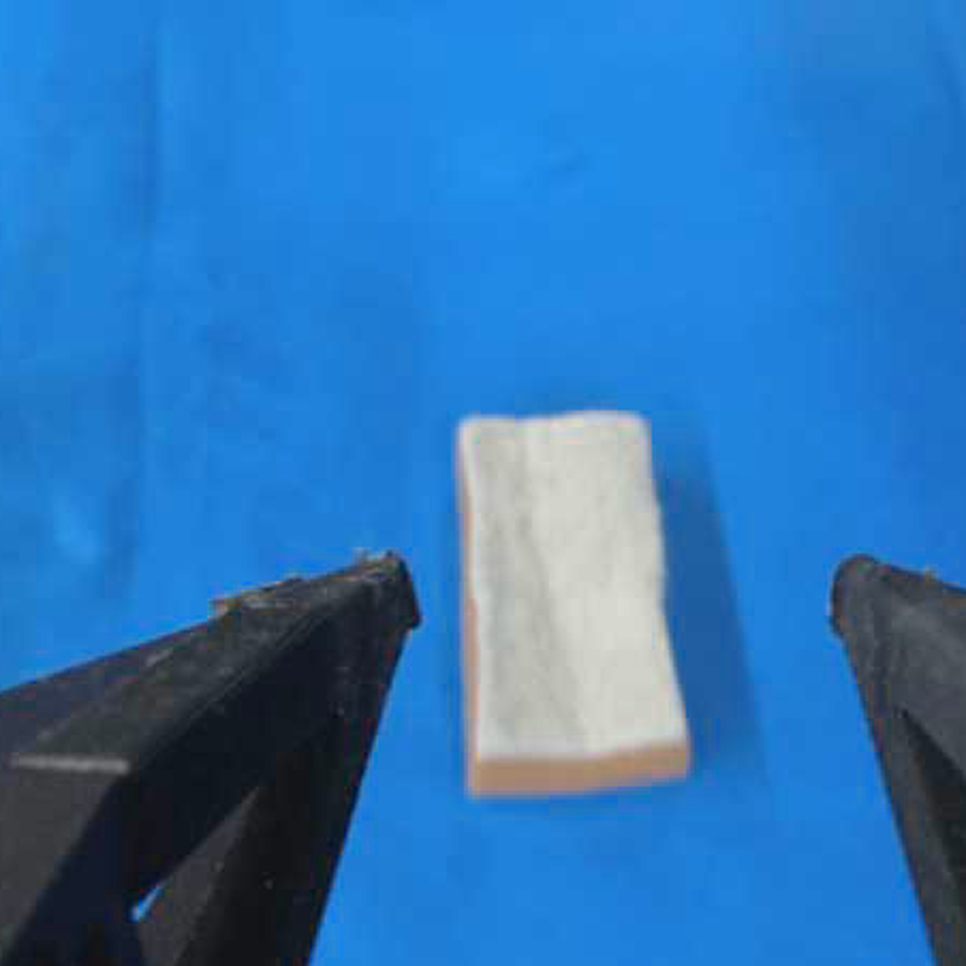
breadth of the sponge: 5 cm
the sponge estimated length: 11 cm
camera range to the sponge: 38 cm
